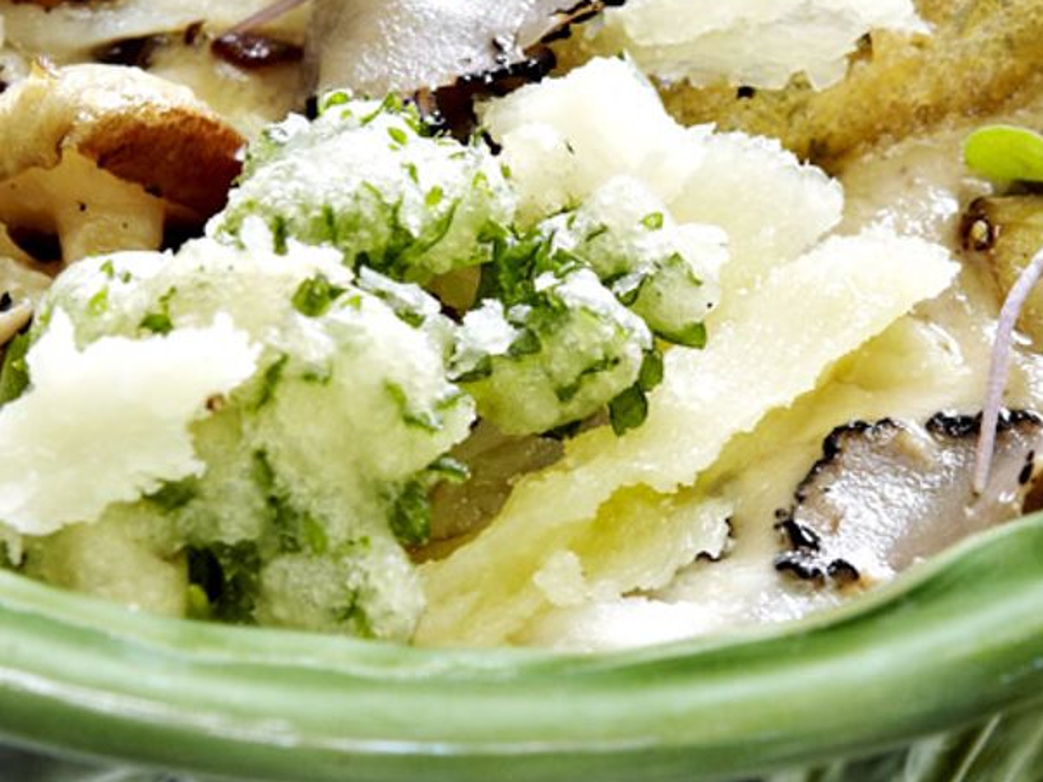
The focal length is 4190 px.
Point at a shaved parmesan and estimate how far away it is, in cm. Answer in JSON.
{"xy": [680, 426], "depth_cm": 31.4}
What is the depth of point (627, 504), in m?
0.314
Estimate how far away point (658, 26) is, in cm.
34.8
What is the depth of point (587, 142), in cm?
32.4
